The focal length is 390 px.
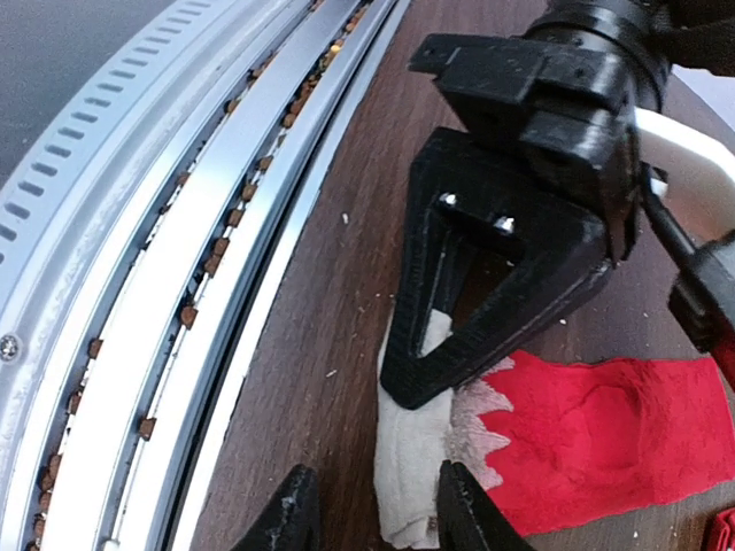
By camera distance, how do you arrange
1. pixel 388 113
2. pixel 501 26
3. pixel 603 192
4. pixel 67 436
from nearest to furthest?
pixel 603 192, pixel 67 436, pixel 388 113, pixel 501 26

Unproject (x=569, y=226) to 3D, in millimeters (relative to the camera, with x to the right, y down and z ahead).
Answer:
(49, -12, 90)

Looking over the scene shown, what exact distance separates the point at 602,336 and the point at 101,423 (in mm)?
220

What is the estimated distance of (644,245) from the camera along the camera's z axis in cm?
21.1

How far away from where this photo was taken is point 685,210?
0.094 meters

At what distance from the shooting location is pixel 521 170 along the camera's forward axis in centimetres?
10.1

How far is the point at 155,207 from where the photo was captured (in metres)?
0.140

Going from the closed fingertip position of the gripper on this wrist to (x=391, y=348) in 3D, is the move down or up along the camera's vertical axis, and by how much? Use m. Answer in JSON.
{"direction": "up", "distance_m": 0.031}

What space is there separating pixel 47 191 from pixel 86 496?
123 millimetres

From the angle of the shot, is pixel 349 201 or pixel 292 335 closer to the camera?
pixel 292 335

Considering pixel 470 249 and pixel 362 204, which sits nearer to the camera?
pixel 470 249

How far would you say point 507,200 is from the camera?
10.2 cm

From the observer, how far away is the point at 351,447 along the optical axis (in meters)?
0.125

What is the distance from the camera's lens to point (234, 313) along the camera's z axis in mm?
136

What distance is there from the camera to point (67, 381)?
105 mm

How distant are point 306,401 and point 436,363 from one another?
4.8cm

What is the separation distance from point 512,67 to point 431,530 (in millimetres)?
126

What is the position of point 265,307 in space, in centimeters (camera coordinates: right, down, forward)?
(-3.9, 1.2, 13.7)

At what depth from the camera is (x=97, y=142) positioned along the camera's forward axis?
0.140 m

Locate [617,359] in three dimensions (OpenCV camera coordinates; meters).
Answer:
(0.115, 0.041, 0.156)

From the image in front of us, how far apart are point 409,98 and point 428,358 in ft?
0.493

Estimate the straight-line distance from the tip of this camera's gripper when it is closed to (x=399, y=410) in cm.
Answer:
2.9

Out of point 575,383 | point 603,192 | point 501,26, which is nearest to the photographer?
point 603,192

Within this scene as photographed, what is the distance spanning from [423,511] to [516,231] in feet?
0.273

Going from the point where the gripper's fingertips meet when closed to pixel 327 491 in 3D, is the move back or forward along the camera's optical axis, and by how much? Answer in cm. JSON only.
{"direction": "forward", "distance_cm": 2.5}

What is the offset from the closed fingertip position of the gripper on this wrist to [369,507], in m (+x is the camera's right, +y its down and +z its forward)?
(-0.003, 0.026, 0.026)

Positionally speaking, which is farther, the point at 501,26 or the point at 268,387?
the point at 501,26
